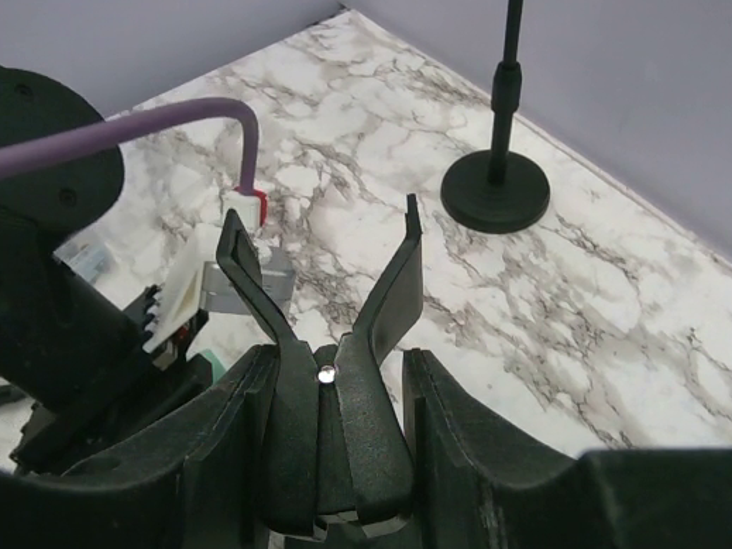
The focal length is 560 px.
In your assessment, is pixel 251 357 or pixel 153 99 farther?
pixel 153 99

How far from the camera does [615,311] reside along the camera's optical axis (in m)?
0.48

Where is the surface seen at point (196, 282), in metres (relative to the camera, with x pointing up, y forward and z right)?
(-0.004, 0.247, -0.075)

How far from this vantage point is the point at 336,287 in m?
0.53

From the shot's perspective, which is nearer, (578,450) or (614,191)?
(578,450)

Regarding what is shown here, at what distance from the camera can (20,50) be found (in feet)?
2.16

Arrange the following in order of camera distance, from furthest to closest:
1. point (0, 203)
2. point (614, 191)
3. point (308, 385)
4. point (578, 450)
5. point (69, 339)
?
point (614, 191) → point (578, 450) → point (69, 339) → point (0, 203) → point (308, 385)

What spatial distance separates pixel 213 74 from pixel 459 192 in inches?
16.04

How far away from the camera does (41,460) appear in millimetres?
245

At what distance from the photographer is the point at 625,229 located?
53.5 cm

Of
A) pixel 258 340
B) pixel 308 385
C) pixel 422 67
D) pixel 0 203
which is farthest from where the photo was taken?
pixel 422 67

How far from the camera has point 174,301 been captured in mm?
256

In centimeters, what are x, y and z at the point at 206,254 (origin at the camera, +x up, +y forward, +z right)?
(0.9, 24.7, -7.1)

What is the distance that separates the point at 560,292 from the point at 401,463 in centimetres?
43.2

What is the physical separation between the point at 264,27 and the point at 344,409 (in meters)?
0.83

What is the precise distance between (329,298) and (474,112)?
0.31m

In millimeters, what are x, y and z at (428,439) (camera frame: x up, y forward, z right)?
(-30, 99, 11)

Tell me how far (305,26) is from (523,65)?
0.39m

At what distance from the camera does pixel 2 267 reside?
0.20 metres

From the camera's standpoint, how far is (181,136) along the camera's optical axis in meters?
0.68

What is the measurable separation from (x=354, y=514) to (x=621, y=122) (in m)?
0.55

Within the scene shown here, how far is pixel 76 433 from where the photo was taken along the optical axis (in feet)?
0.81

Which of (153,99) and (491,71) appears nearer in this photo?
(491,71)
